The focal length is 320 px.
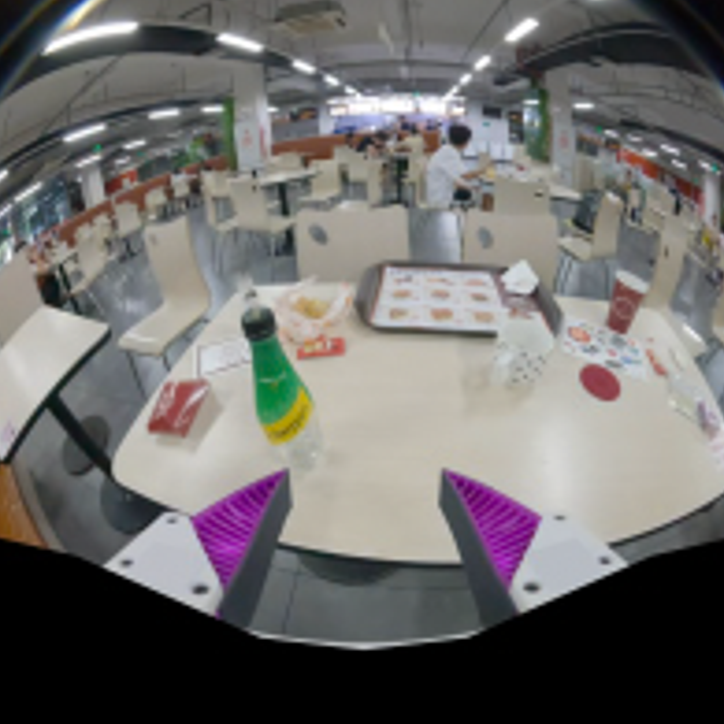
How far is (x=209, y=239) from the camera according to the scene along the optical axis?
147.30 inches

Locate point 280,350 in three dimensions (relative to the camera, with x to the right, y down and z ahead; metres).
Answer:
(-0.074, -0.010, 0.287)

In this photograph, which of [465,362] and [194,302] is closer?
[465,362]

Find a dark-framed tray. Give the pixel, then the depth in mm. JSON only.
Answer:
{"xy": [436, 298], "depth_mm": 664}

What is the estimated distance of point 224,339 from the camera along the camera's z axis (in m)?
0.613

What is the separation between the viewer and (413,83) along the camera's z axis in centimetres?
525.6

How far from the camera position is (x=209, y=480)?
373mm

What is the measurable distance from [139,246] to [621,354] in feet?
19.379

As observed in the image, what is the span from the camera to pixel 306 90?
5.411 m

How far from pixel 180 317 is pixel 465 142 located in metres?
2.324

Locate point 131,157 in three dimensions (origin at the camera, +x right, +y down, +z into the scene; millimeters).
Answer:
(-5686, -4948, 5067)

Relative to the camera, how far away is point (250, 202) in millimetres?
2090

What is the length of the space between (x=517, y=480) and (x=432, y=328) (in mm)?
316

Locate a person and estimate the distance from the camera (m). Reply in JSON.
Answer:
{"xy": [447, 172], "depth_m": 2.052}

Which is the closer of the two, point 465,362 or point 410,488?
point 410,488

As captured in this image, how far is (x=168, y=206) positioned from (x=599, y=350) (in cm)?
722.8

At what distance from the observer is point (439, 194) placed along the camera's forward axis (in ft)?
7.330

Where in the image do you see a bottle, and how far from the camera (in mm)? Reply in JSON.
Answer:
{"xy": [276, 376], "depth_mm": 290}

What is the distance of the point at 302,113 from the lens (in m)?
5.805

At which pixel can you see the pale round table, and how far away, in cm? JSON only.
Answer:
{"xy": [395, 443], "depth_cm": 40.9}

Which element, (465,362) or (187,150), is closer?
(465,362)

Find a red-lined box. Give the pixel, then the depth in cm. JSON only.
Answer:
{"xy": [183, 410], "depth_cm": 41.7}
